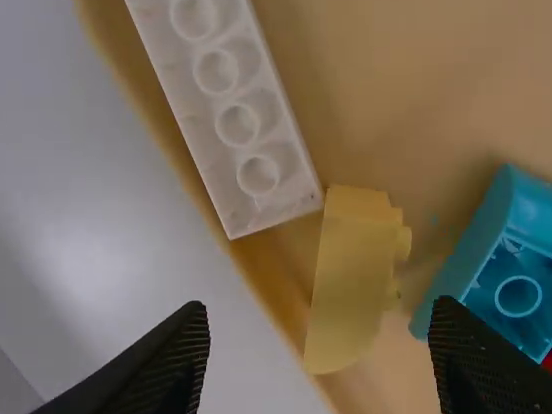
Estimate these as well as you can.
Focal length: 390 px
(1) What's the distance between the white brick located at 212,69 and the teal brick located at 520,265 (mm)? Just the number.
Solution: 106
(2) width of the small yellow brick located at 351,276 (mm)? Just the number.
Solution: 23
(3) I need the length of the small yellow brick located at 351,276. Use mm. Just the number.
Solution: 54
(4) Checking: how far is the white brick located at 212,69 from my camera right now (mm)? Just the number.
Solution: 115
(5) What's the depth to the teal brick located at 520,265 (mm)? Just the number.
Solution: 112
